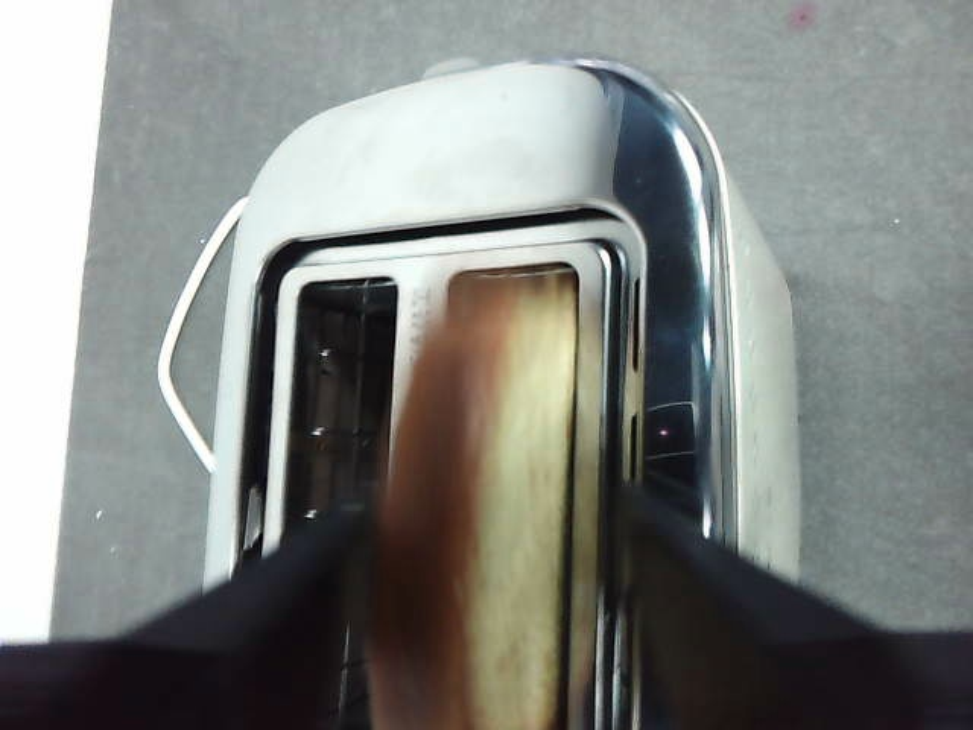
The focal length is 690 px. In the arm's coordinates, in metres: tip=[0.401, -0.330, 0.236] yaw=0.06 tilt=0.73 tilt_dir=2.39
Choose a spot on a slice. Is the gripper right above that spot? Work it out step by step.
Slice: at (487, 504)
Where the gripper would land: (516, 503)
Gap right in the image ≈ -0.005 m
Gap up in the image ≈ -0.001 m
Image right, in the arm's axes = (cos(yaw), sin(yaw)) = (cos(0.06), sin(0.06)) = (0.998, 0.060)
Image up, in the arm's axes = (-sin(yaw), cos(yaw)) = (-0.060, 0.998)
Move = gap right * image right + gap up * image up = -0.005 * (0.998, 0.060) + (-0.001) * (-0.060, 0.998) = (-0.005, -0.001) m
Target = tip + move = (0.401, -0.330) + (-0.005, -0.001) = (0.396, -0.331) m
Distance to move = sqrt((-0.005)^2 + (-0.001)^2) = 0.005 m
Lined up (within 0.02 m)? 0.005 < 0.02, so yes
